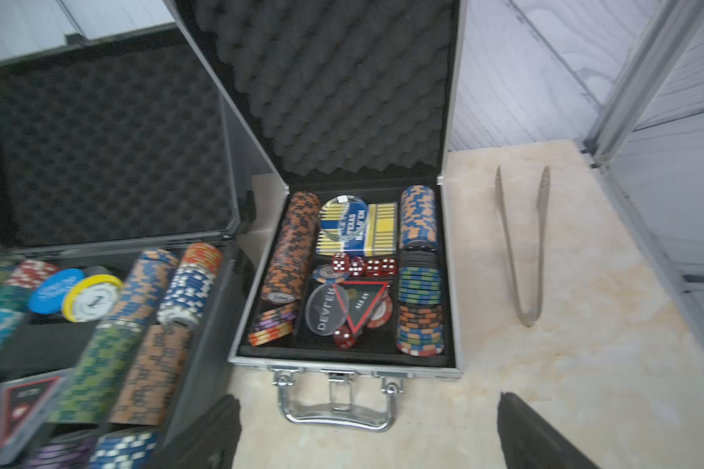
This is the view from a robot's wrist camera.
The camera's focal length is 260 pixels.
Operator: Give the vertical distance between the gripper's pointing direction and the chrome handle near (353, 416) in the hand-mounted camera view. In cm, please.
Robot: 13.2 cm down.
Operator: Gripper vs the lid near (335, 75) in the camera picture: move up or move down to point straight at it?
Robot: Up.
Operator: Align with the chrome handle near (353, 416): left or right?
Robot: Left.
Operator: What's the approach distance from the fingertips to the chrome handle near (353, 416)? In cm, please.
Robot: 7.5 cm.
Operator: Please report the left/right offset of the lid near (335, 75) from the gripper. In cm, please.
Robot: 3.6 cm left.
